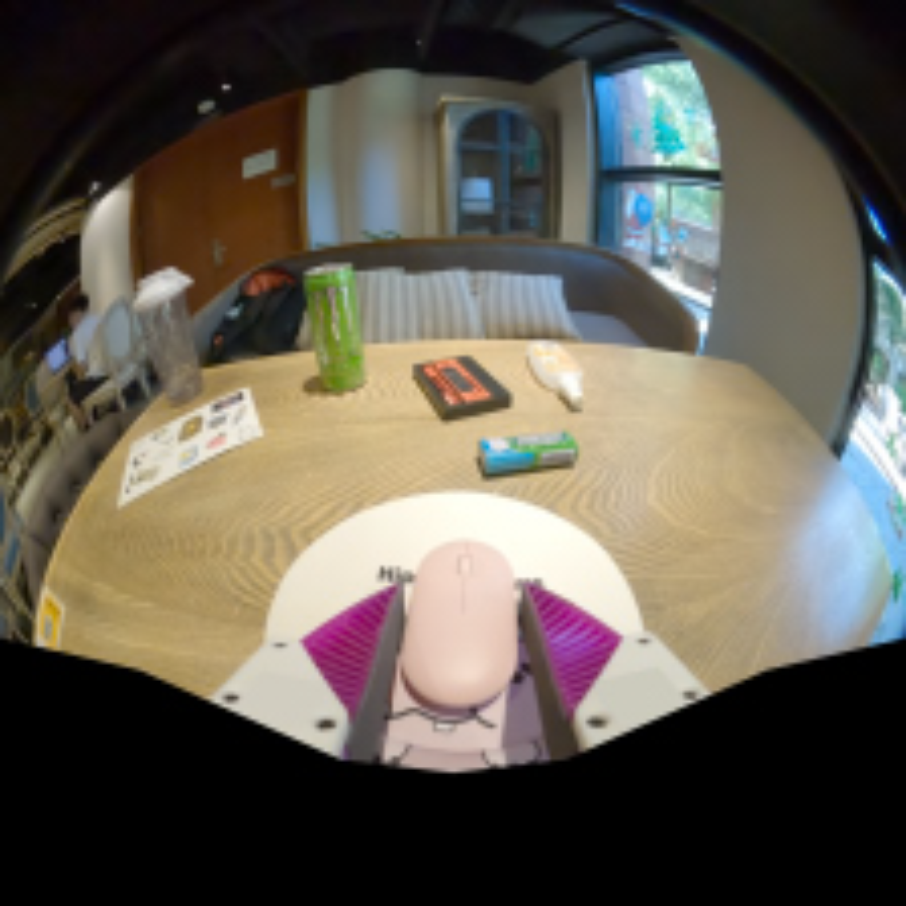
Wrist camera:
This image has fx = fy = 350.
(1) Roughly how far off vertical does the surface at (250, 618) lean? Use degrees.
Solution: 90
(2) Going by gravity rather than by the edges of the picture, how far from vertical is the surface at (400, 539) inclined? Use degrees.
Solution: 89
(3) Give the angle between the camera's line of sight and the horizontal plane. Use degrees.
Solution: 39
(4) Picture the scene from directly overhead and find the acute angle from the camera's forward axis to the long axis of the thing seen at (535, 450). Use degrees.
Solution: 84
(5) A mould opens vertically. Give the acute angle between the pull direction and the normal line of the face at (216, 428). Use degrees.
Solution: 0
